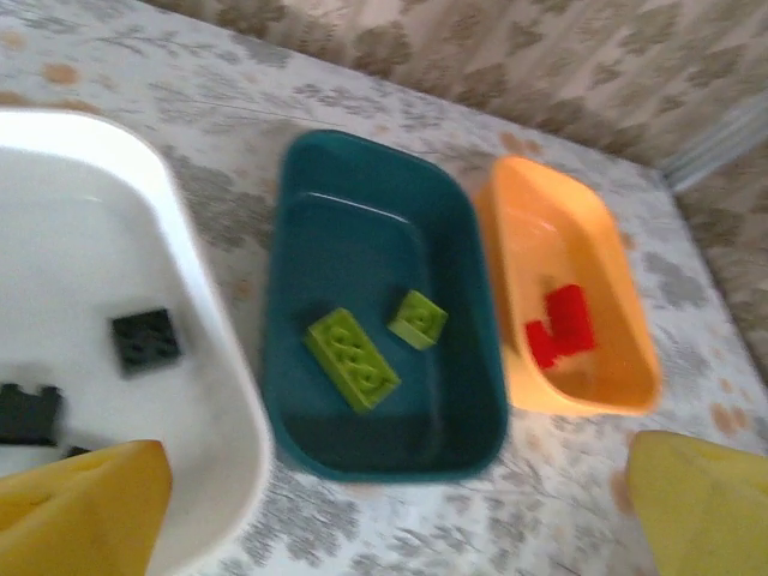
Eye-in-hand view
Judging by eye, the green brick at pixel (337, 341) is 32.4 cm from the camera.
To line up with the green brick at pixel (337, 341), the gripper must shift left.
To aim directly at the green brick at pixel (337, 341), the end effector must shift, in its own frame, down.
